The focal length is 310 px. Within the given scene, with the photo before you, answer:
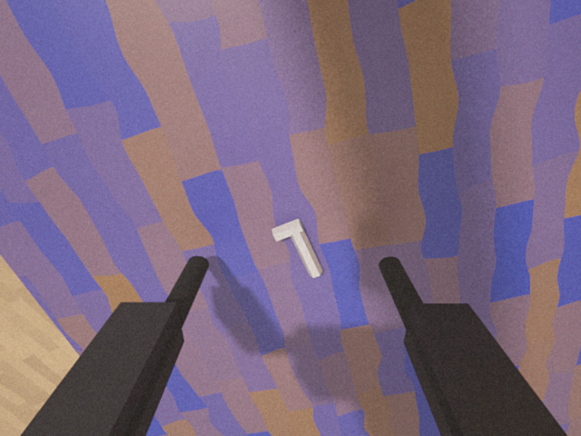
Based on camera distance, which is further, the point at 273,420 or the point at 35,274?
the point at 273,420

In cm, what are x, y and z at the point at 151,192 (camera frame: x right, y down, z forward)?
(-6.8, -1.3, 15.1)

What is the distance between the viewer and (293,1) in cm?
11.9

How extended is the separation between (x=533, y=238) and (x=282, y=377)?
0.169 m

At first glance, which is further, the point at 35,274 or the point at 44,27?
the point at 35,274

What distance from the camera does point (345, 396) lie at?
0.708ft

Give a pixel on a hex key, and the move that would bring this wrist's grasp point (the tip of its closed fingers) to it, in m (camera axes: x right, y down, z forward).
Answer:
(300, 244), offset (0.003, -0.008, 0.002)

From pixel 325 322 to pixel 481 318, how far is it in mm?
94

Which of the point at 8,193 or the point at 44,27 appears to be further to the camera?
the point at 8,193

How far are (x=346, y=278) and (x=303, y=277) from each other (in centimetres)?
2.4

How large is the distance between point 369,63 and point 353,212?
6.7 cm

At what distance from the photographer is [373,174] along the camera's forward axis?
0.486ft

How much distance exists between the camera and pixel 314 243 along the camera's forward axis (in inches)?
6.46

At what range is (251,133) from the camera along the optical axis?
0.140m

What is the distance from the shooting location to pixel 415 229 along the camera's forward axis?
0.161 metres

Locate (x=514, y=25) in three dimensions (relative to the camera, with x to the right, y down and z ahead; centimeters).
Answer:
(8.8, -7.6, 12.3)

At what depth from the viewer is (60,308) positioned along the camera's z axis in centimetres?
18.1

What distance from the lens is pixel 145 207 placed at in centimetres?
15.5
